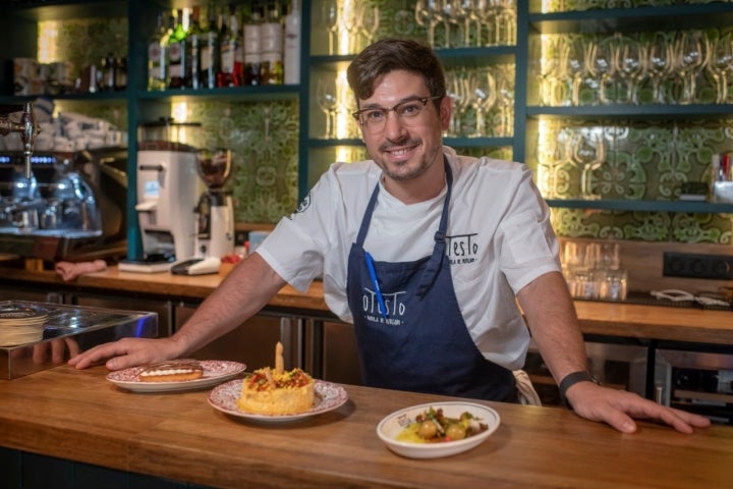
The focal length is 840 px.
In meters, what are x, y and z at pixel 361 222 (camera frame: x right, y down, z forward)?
(-0.01, -0.06, 2.23)

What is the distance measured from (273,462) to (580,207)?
2377mm

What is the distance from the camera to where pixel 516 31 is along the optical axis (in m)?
3.47

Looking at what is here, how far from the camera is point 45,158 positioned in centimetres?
397

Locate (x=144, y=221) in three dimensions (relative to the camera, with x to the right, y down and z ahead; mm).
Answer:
(-1092, -112, 4125)

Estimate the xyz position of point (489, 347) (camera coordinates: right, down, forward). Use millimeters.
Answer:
(314, 264, 2150)

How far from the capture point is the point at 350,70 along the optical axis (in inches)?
81.3

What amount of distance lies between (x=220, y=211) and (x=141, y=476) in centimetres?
248

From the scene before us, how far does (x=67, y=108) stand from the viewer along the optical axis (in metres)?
4.79

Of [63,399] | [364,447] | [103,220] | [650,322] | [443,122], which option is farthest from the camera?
[103,220]

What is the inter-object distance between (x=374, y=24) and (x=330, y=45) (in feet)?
0.81

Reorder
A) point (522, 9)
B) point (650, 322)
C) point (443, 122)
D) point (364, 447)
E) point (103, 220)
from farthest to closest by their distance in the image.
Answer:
point (103, 220) > point (522, 9) > point (650, 322) > point (443, 122) > point (364, 447)

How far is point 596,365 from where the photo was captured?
2.97 m

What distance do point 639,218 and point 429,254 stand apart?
73.5 inches

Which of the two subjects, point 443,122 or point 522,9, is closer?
point 443,122

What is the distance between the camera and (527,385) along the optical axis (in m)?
2.32

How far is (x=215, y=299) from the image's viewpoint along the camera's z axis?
2.18 metres

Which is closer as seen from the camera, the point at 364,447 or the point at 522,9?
the point at 364,447

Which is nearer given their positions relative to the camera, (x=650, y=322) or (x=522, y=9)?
(x=650, y=322)

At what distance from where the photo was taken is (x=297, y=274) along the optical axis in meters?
2.29

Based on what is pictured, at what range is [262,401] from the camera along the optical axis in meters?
1.52

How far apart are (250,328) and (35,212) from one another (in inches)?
56.7

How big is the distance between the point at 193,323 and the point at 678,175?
7.91 ft
